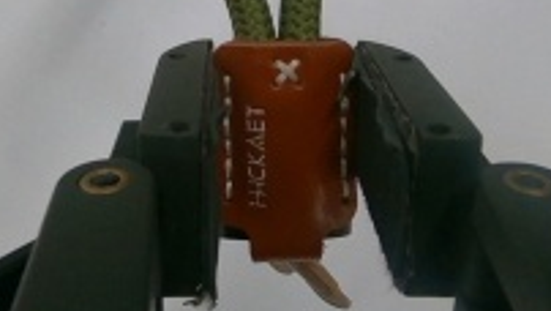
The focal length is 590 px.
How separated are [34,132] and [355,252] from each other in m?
0.146

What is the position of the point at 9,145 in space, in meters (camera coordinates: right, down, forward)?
(-0.110, -0.004, 0.240)

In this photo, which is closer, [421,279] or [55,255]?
[55,255]

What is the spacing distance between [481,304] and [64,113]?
0.205 meters

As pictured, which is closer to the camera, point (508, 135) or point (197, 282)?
point (197, 282)

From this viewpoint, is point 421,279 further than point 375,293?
No

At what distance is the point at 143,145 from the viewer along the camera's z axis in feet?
0.257

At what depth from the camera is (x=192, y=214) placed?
0.081 meters

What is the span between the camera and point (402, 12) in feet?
0.908

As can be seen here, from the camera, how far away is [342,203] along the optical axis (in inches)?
4.46

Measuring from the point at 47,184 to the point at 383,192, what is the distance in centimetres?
18.5

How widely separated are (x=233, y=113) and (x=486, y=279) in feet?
0.159

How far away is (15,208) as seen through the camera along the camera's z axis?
0.784 ft

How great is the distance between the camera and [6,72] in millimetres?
242

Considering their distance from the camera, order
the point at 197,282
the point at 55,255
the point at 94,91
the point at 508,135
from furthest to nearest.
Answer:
the point at 508,135 > the point at 94,91 > the point at 197,282 > the point at 55,255

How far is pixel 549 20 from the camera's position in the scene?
291mm

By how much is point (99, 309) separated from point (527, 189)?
0.054 meters

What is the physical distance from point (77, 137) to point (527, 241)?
210mm

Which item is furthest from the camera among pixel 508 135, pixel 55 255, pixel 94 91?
pixel 508 135

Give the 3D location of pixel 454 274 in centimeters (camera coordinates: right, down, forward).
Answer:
(2.5, 1.6, 8.6)

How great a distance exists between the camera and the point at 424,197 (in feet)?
0.268

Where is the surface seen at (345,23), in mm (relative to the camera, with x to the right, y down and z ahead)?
(32, -61, 271)

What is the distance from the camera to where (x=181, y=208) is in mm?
81
